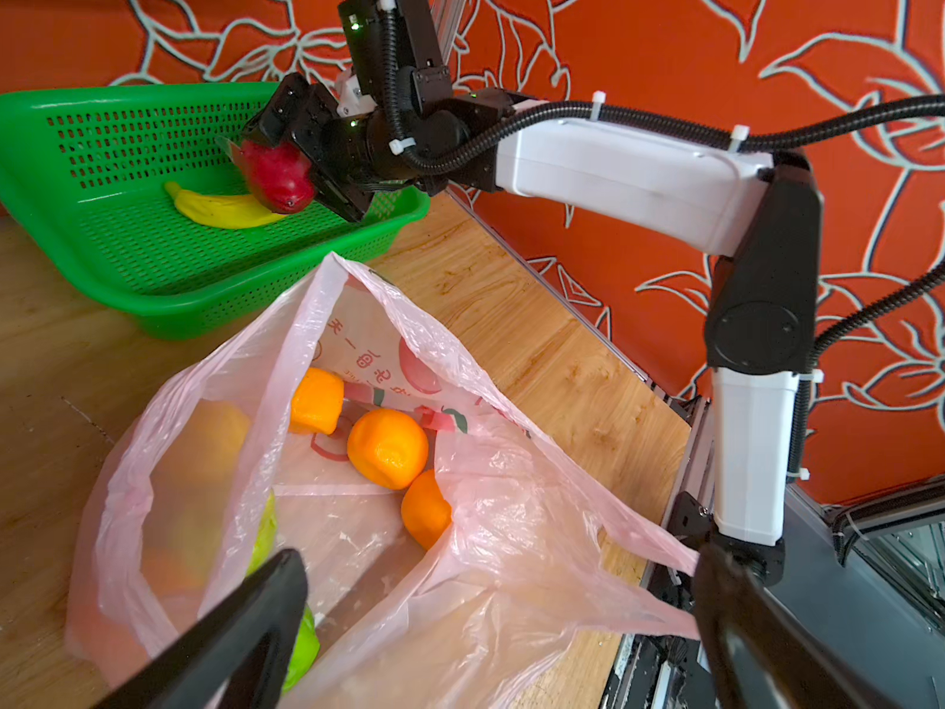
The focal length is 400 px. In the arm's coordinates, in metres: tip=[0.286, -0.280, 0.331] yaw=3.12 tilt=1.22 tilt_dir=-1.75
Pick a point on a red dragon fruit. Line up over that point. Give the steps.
Red dragon fruit: at (280, 175)
Where the gripper would land: (337, 672)
Error right in the image ≈ -0.159 m
Error up in the image ≈ 0.363 m
Image right, in the arm's axes = (cos(yaw), sin(yaw)) = (cos(3.12), sin(3.12)) = (-1.000, 0.022)
Image up, in the arm's axes = (-sin(yaw), cos(yaw)) = (-0.022, -1.000)
Move = error right * image right + error up * image up = -0.159 * (-1.000, 0.022) + 0.363 * (-0.022, -1.000) = (0.151, -0.366) m
New position = tip + move = (0.286, -0.280) + (0.151, -0.366) = (0.437, -0.646) m
Length of the move = sqrt(0.151^2 + (-0.366)^2) = 0.396 m
Lined up to begin with (within 0.02 m)? 0.396 >= 0.02, so no
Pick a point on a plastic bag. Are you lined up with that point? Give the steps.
Plastic bag: at (504, 589)
Where the gripper would land: (337, 672)
Error right in the image ≈ 0.110 m
Error up in the image ≈ 0.046 m
Image right, in the arm's axes = (cos(yaw), sin(yaw)) = (cos(3.12), sin(3.12)) = (-1.000, 0.022)
Image up, in the arm's axes = (-sin(yaw), cos(yaw)) = (-0.022, -1.000)
Move = error right * image right + error up * image up = 0.110 * (-1.000, 0.022) + 0.046 * (-0.022, -1.000) = (-0.111, -0.044) m
New position = tip + move = (0.286, -0.280) + (-0.111, -0.044) = (0.175, -0.324) m
Length of the move = sqrt((-0.111)^2 + (-0.044)^2) = 0.119 m
Lined up (within 0.02 m)? 0.119 >= 0.02, so no
